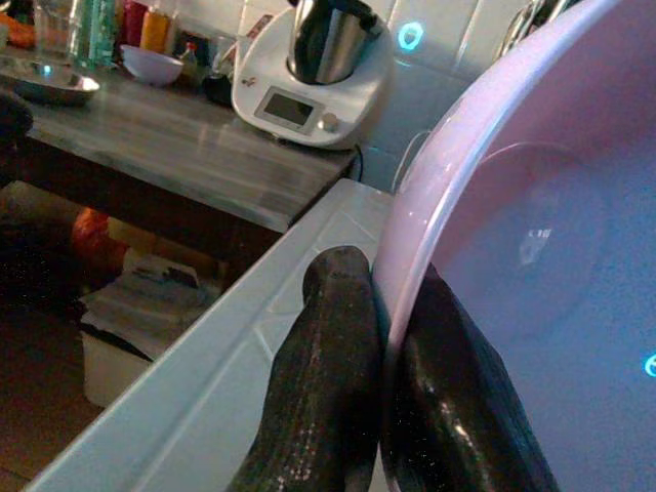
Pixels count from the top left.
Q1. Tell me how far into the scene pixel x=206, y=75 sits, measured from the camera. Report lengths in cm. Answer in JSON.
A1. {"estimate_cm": 104.6}

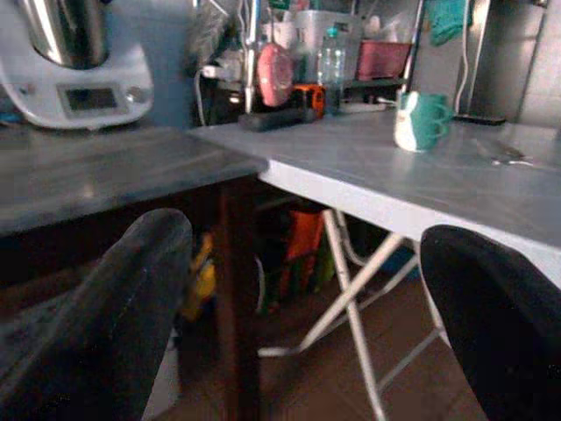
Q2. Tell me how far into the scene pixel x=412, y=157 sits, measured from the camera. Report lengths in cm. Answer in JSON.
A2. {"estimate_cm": 57.8}

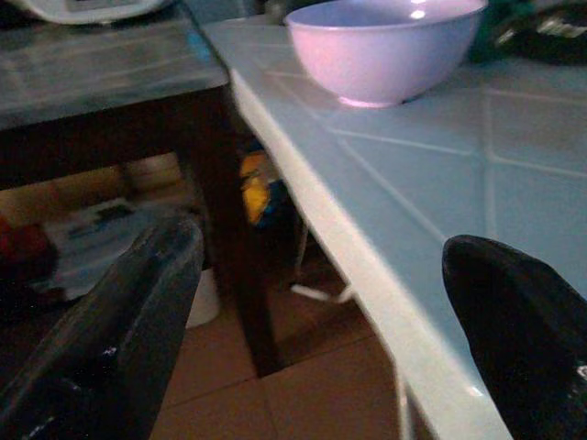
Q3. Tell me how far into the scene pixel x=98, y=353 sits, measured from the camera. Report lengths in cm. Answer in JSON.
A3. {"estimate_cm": 5.7}

